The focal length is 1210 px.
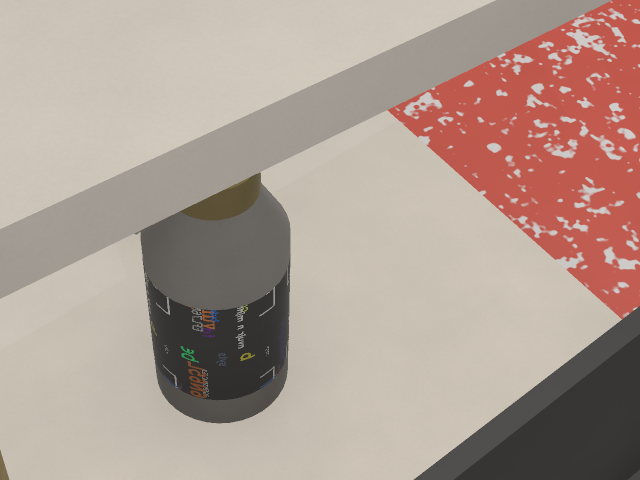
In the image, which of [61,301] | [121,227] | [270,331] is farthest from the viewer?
[61,301]

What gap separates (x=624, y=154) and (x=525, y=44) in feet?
0.29

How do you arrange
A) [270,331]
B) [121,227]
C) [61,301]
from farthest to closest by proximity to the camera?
[61,301]
[270,331]
[121,227]

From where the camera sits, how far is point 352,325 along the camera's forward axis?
473 mm

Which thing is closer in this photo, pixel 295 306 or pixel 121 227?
pixel 121 227

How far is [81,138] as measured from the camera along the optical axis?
21.0 cm

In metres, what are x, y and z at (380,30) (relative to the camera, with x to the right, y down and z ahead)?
(0.012, -0.040, 0.232)

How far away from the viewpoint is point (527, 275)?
493 mm

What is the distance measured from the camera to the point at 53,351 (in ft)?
1.51

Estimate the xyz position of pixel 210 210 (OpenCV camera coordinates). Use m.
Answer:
(-0.034, -0.009, 0.370)

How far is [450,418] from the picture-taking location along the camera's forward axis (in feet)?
1.46

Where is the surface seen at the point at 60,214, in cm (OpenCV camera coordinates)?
(-4.3, -0.4, 20.2)

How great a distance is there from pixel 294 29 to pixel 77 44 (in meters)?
0.04

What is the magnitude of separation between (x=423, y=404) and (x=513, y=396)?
0.03 m

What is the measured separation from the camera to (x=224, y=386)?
0.42 m

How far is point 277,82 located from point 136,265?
0.916ft

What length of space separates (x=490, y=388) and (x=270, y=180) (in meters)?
0.14

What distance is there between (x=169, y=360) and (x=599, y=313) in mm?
174

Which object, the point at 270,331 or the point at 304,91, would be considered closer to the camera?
the point at 304,91

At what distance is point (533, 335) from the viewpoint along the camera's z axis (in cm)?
47.2

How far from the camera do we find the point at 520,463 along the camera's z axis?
0.34 m

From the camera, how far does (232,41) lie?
0.23 meters
